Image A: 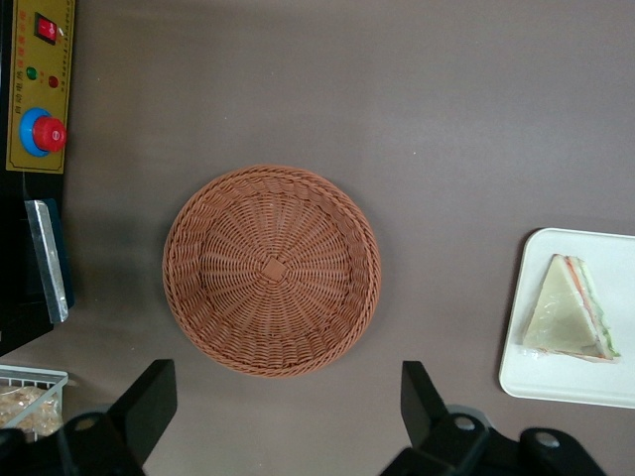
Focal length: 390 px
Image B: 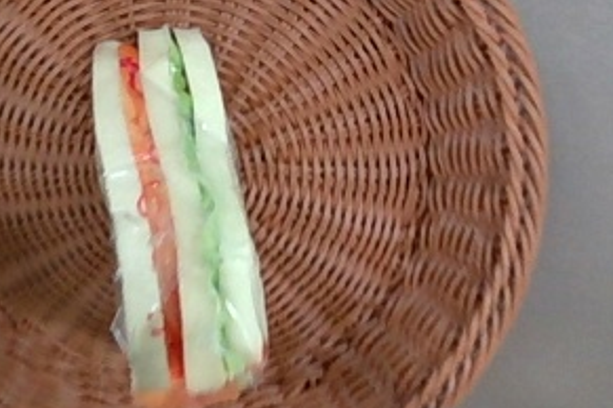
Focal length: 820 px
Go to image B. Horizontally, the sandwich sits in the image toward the left.
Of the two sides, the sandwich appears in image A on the right.
